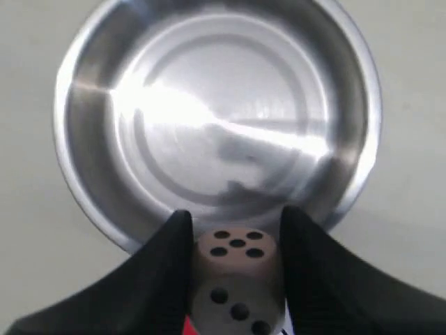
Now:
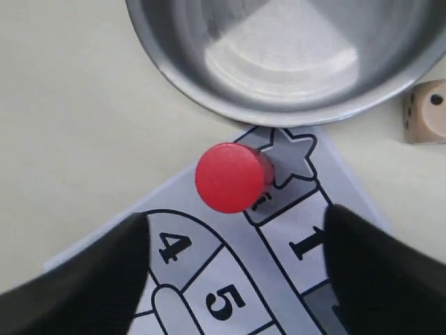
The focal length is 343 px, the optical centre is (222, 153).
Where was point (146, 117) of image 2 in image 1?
[89, 239]
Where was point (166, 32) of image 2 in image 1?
[101, 174]
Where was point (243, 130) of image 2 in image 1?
hidden
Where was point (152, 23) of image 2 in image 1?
[86, 178]
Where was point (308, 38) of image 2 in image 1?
[234, 164]
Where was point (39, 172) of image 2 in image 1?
out of view
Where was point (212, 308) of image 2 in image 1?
out of view
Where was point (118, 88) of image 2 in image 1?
[57, 213]
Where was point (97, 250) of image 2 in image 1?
on the gripper
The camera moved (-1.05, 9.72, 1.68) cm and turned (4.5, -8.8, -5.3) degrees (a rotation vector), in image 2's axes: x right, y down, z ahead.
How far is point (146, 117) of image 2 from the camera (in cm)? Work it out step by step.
Same point in image 1: (89, 239)
Lens distortion: small
With the camera's turn undone = (89, 239) rotated by (-4.5, 8.8, 5.3) degrees = (136, 253)
Disparity in y = 253 - 117 = 136 px
Pixels from centre = 253 - 153 = 100 px
Depth = (focal length · move down - pixels from centre · move ahead) / disparity = (343 · 9.72 - 100 · 1.68) / 136 = (3333.96 - 168) / 136 = 3165.96 / 136 = 23.3 cm
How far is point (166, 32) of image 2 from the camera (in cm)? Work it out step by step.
Same point in image 1: (101, 174)
Lens distortion: small
With the camera's turn undone = (101, 174) rotated by (-4.5, 8.8, 5.3) degrees = (154, 191)
Disparity in y = 191 - 32 = 159 px
Pixels from centre = 191 - 153 = 38 px
Depth = (focal length · move down - pixels from centre · move ahead) / disparity = (343 · 9.72 - 38 · 1.68) / 159 = (3333.96 - 63.84) / 159 = 3270.12 / 159 = 20.6 cm
